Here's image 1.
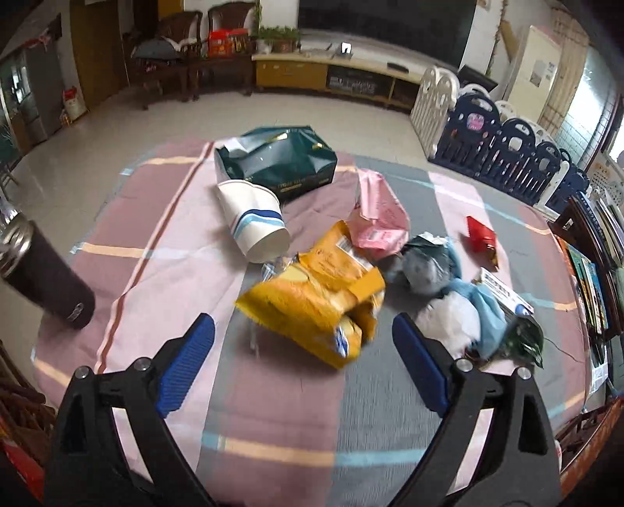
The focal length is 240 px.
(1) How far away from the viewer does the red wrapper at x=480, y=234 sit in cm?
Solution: 28.9 centimetres
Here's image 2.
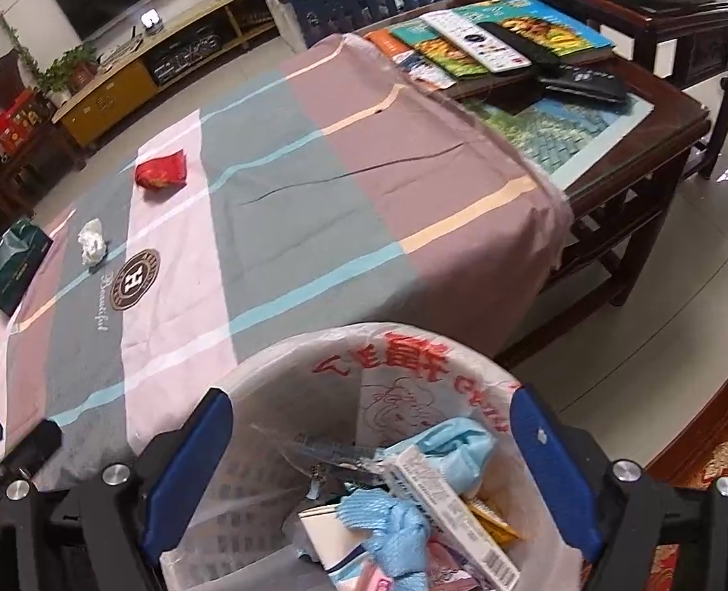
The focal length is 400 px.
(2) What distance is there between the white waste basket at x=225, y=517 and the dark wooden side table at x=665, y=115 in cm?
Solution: 59.0 centimetres
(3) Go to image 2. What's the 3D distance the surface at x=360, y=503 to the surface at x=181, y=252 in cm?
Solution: 30.3 centimetres
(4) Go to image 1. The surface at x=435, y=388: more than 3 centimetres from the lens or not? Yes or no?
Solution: yes
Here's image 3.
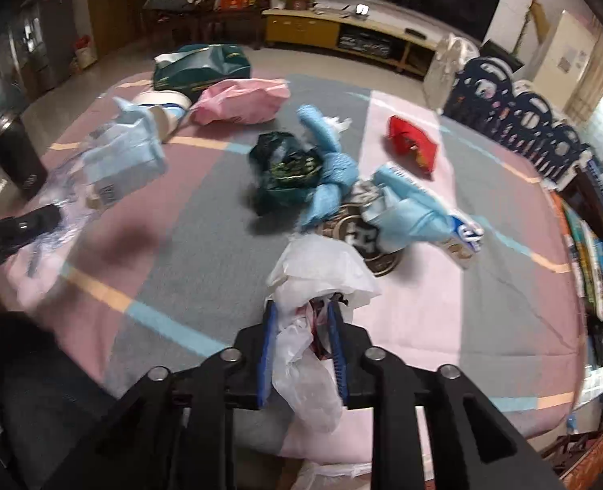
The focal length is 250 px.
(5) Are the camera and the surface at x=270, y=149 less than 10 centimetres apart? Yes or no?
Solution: no
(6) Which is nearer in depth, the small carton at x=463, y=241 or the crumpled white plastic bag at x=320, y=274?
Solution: the crumpled white plastic bag
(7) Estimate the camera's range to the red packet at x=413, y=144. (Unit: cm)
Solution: 26.1 centimetres
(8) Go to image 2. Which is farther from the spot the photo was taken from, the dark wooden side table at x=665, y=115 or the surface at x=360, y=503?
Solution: the dark wooden side table at x=665, y=115
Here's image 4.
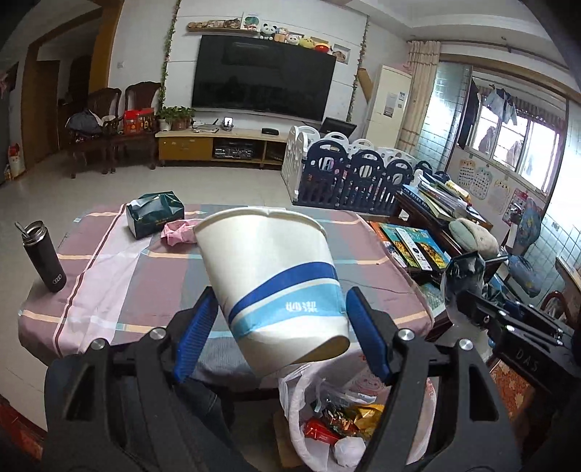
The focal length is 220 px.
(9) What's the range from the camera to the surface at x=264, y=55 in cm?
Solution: 199.5 centimetres
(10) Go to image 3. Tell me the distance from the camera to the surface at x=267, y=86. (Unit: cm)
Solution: 25.6 centimetres
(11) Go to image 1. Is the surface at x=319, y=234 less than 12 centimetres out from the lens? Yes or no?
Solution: no
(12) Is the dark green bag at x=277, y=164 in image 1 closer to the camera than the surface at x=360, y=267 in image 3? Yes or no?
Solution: no
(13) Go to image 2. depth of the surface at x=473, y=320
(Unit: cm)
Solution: 32.1 centimetres
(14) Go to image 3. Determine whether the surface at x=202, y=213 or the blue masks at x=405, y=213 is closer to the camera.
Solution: the blue masks at x=405, y=213
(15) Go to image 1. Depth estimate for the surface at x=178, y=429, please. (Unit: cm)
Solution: 15.6 centimetres
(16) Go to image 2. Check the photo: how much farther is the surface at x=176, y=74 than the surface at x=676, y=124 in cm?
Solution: 160.0 centimetres
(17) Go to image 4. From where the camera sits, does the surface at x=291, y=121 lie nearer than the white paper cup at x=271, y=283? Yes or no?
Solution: no
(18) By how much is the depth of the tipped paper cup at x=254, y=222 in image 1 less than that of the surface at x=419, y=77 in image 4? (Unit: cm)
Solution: 181.1 centimetres
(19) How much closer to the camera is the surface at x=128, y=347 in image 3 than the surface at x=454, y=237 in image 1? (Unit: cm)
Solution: 17.4 centimetres
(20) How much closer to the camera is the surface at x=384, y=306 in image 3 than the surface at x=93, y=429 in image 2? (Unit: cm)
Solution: 11.3 centimetres
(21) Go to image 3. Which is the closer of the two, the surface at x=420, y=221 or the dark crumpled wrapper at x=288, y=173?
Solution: the surface at x=420, y=221
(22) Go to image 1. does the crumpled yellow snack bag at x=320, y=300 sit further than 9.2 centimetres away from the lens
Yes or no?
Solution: yes
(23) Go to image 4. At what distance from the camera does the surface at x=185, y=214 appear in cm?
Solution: 63.8 centimetres
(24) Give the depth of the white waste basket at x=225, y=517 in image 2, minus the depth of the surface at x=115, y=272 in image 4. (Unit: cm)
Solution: -12.2 centimetres
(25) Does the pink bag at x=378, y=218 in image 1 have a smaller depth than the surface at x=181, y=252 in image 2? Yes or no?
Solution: yes
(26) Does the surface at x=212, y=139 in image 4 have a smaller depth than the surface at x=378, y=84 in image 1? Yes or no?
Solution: no
